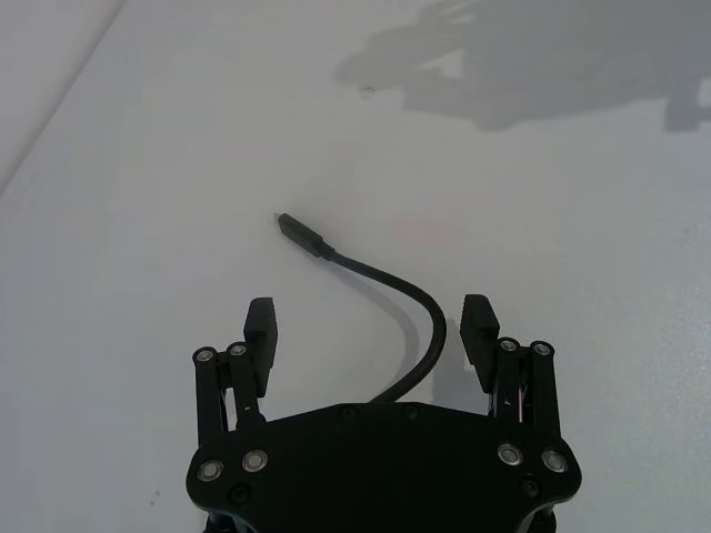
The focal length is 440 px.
Which is further into the scene, the point at (400, 261) or the point at (208, 42)?
A: the point at (400, 261) B: the point at (208, 42)
-> B
From the camera, how far is the point at (526, 399)?
A: 2.7 inches B: 1.3 inches C: 5.3 inches
-> C
From the camera, how far is the point at (338, 68)?
A: 11.2 inches B: 28.6 inches C: 17.9 inches D: 7.0 inches
-> A
What's the depth of the point at (49, 309) in this frame?
A: 19.8 inches B: 11.3 inches C: 34.7 inches
-> B
how far away is the point at (59, 207) from the camera in this shot
A: 12.7 inches B: 20.5 inches
-> A
Is the point at (247, 83) out past 20 inches from the camera?
A: Yes B: No
-> B
